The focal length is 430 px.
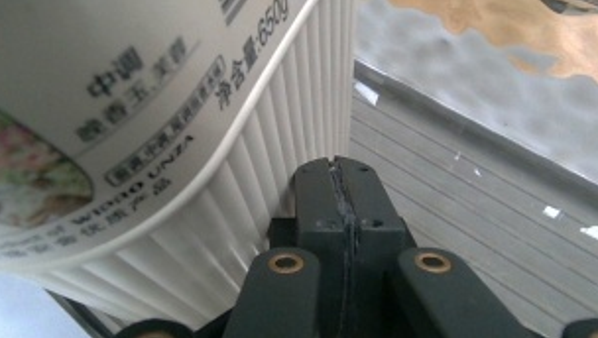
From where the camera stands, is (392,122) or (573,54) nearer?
(573,54)

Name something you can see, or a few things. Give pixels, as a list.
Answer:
- cream bottle (75, 81)

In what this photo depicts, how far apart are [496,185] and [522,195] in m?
0.01

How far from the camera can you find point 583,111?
15.5cm

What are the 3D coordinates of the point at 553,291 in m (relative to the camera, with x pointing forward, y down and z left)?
(0.157, 0.045, -0.093)

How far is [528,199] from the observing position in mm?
174

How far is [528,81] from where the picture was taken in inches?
6.29

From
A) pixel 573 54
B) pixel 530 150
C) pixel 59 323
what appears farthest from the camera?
pixel 530 150

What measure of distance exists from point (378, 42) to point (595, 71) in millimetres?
87

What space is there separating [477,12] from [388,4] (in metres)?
0.04

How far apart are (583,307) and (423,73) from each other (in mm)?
111

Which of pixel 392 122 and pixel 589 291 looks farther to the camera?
pixel 392 122

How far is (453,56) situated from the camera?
174mm

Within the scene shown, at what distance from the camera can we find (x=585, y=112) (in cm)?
15.5

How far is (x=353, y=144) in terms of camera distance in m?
0.19

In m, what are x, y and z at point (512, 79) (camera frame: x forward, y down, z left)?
(0.164, -0.034, -0.082)

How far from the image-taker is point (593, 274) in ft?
0.52

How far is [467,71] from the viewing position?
0.18 m
